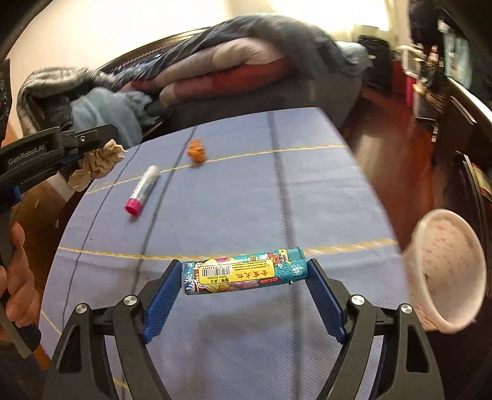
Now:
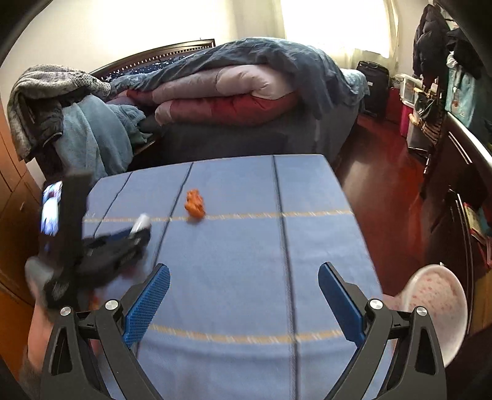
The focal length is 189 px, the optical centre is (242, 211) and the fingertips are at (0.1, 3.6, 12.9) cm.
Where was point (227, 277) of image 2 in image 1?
[224, 203]
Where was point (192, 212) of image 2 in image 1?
[194, 157]
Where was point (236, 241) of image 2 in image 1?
[233, 174]
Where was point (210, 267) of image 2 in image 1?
[209, 197]
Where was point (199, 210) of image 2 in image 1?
[200, 153]
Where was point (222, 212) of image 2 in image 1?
[222, 156]
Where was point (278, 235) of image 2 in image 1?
[273, 166]
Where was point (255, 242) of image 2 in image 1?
[251, 173]
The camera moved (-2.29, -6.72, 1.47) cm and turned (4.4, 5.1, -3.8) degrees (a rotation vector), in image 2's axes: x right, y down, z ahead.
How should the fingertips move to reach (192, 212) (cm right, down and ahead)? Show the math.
Match in image 1: (194, 157)
Lens distortion: too large to triangulate
Depth ≈ 25.2 cm
Right of the camera ≈ -6.9 cm
Down from the camera ≈ 0.1 cm
Offset = (right, down, depth) − fingertips = (-6.9, 0.1, 25.2) − (0.1, 3.6, 12.9) = (-7.0, -3.5, 12.3) cm
Is that point where the fingertips would close? no
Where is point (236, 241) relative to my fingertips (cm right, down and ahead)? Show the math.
Match in image 1: (233, 174)
Lens distortion: small
Without the rotation = (233, 174) rotated by (-4.4, -5.1, 3.8) degrees = (218, 188)
Parallax in y = 188 − 241 = -53 px
Pixels from centre = 188 − 211 = -23 px
Depth = (focal length × move down − pixels from centre × move ahead) ÷ parallax = (189 × (-6.72) − (-23) × 1.47) ÷ (-53) = (-1270.08 − (-33.81)) ÷ (-53) = -1236.27 ÷ (-53) = 23.3 cm
Right of the camera ≈ -0.9 cm
Down from the camera ≈ 3.7 cm
Offset = (right, down, depth) − fingertips = (-0.9, 3.7, 23.3) − (0.1, 3.6, 12.9) = (-1.0, 0.1, 10.4) cm
Is that point where the fingertips would close? no
